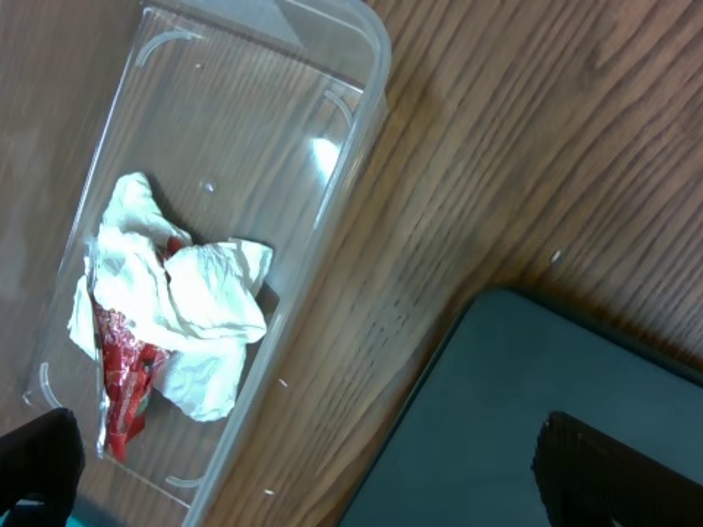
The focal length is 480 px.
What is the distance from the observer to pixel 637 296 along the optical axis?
251mm

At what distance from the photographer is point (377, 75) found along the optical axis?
0.163m

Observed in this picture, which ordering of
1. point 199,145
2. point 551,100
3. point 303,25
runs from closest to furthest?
1. point 303,25
2. point 551,100
3. point 199,145

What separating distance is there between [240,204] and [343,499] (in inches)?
7.58

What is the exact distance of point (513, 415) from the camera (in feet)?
0.868

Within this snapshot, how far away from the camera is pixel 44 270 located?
0.992 feet

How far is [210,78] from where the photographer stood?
27.2cm

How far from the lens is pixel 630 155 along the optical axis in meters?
0.243

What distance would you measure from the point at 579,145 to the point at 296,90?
15.0 cm

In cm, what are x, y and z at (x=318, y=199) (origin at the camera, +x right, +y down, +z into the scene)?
(-1.9, -3.6, 27.2)

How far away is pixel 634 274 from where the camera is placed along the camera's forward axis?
250 millimetres

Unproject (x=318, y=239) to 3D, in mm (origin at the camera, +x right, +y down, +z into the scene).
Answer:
(-19, -14, 270)

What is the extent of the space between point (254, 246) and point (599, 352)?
19.1cm

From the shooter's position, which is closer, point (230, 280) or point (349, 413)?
point (230, 280)

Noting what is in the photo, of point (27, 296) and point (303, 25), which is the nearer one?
point (303, 25)

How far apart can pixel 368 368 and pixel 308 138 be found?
13.7 centimetres

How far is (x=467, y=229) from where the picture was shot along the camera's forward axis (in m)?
0.261

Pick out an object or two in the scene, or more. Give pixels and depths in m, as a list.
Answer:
- crumpled white paper napkin (186, 316): 0.256 m
- small red torn wrapper (120, 382): 0.269 m
